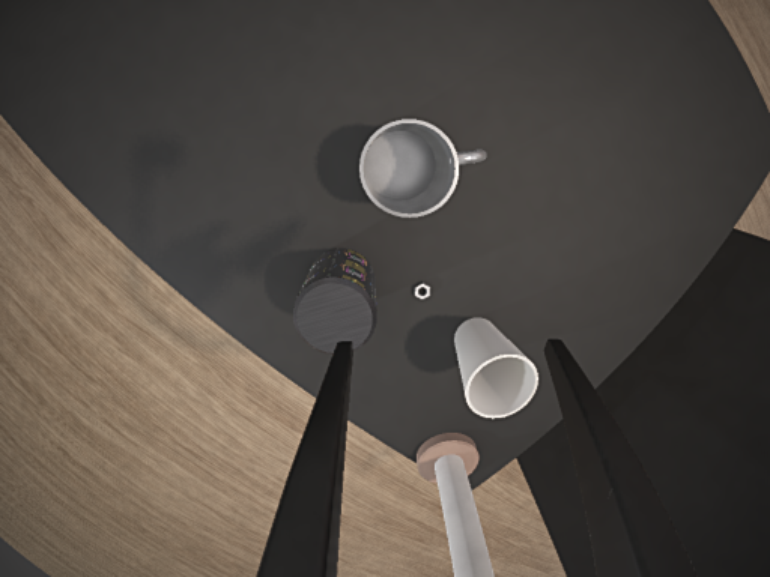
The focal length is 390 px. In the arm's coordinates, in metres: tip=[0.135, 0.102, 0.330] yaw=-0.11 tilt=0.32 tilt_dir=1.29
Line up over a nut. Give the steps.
Nut: at (421, 295)
Going straight down, the gripper lands at: (397, 217)
Gap right in the picture: about 0.028 m
Gap up in the picture: about -0.087 m
Picture right, in the arm's axes = (cos(yaw), sin(yaw)) = (cos(-0.11), sin(-0.11)) = (0.994, -0.110)
Picture up, in the arm's axes = (-sin(yaw), cos(yaw)) = (0.110, 0.994)
Move = gap right * picture right + gap up * picture up = 0.028 * (0.994, -0.110) + (-0.087) * (0.110, 0.994) = (0.018, -0.090) m
New position = tip + move = (0.135, 0.102) + (0.018, -0.090) = (0.153, 0.012) m
Distance to move = sqrt(0.018^2 + (-0.090)^2) = 0.092 m
Lined up already (within 0.02 m)? 0.092 >= 0.02, so no
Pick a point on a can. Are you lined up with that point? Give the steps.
Can: at (337, 302)
Going straight down, the gripper lands at: (397, 217)
Gap right in the picture: about -0.057 m
Gap up in the picture: about -0.054 m
Picture right, in the arm's axes = (cos(yaw), sin(yaw)) = (cos(-0.11), sin(-0.11)) = (0.994, -0.110)
Picture up, in the arm's axes = (-sin(yaw), cos(yaw)) = (0.110, 0.994)
Move = gap right * picture right + gap up * picture up = -0.057 * (0.994, -0.110) + (-0.054) * (0.110, 0.994) = (-0.063, -0.047) m
New position = tip + move = (0.135, 0.102) + (-0.063, -0.047) = (0.072, 0.055) m
Distance to move = sqrt((-0.063)^2 + (-0.047)^2) = 0.079 m
Lined up (within 0.02 m)? 0.079 >= 0.02, so no
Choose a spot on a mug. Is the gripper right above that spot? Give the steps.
Mug: at (411, 167)
Going straight down, the gripper lands at: (397, 217)
Gap right in the picture: about 0.014 m
Gap up in the picture: about 0.055 m
Picture right, in the arm's axes = (cos(yaw), sin(yaw)) = (cos(-0.11), sin(-0.11)) = (0.994, -0.110)
Picture up, in the arm's axes = (-sin(yaw), cos(yaw)) = (0.110, 0.994)
Move = gap right * picture right + gap up * picture up = 0.014 * (0.994, -0.110) + 0.055 * (0.110, 0.994) = (0.020, 0.053) m
New position = tip + move = (0.135, 0.102) + (0.020, 0.053) = (0.155, 0.155) m
Distance to move = sqrt(0.020^2 + 0.053^2) = 0.057 m
Lined up (within 0.02 m)? 0.057 >= 0.02, so no
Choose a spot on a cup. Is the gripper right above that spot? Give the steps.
Cup: at (500, 376)
Going straight down, the gripper lands at: (397, 217)
Gap right in the picture: about 0.115 m
Gap up in the picture: about -0.169 m
Picture right, in the arm's axes = (cos(yaw), sin(yaw)) = (cos(-0.11), sin(-0.11)) = (0.994, -0.110)
Picture up, in the arm's axes = (-sin(yaw), cos(yaw)) = (0.110, 0.994)
Move = gap right * picture right + gap up * picture up = 0.115 * (0.994, -0.110) + (-0.169) * (0.110, 0.994) = (0.096, -0.181) m
New position = tip + move = (0.135, 0.102) + (0.096, -0.181) = (0.231, -0.079) m
Distance to move = sqrt(0.096^2 + (-0.181)^2) = 0.205 m
Lined up (within 0.02 m)? 0.205 >= 0.02, so no
